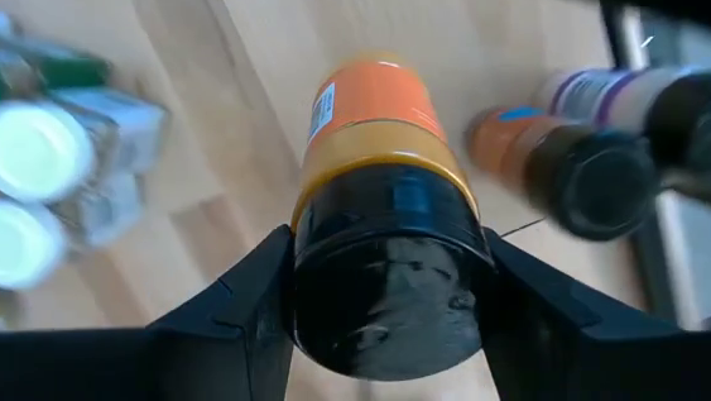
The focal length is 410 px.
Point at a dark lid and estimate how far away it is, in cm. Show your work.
Location: (591, 173)
Endpoints: (582, 237), (599, 132)
Apparent size = sqrt((599 - 582)**2 + (237 - 132)**2) = 106 px
Actual size ~ 3.9 cm
Distance from the camera = focal length * actual size / apparent size = 410 * 3.9 / 106 = 15.1 cm
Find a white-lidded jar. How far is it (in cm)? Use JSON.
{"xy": [4, 234], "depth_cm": 19.1}
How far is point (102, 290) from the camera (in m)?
0.315
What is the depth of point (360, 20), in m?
0.232
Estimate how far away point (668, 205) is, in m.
0.304
